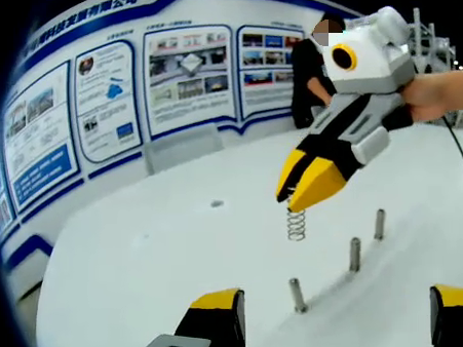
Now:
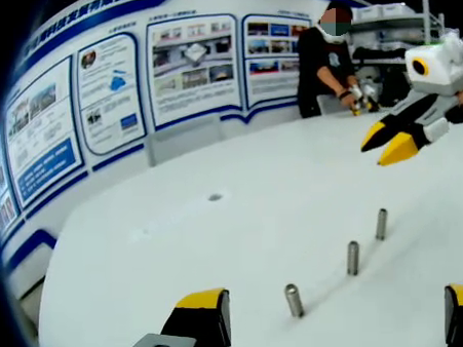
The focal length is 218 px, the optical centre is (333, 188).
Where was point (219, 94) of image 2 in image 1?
[214, 105]
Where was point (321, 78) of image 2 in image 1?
[311, 89]
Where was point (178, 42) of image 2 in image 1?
[174, 52]
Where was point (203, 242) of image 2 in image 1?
[206, 245]
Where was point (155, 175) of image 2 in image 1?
[154, 182]
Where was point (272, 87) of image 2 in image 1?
[266, 99]
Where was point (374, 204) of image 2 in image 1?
[372, 206]
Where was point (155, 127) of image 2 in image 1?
[151, 137]
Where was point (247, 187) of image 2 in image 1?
[247, 193]
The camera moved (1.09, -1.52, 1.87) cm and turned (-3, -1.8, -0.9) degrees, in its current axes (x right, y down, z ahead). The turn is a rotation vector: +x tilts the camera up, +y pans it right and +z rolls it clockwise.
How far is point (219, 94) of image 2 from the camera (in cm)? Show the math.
Same point in image 1: (214, 105)
Lens distortion: too large to triangulate
Estimated depth ~ 181.8 cm
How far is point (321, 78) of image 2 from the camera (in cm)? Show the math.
Same point in image 1: (311, 89)
Lens distortion: too large to triangulate
Estimated depth ~ 134.0 cm
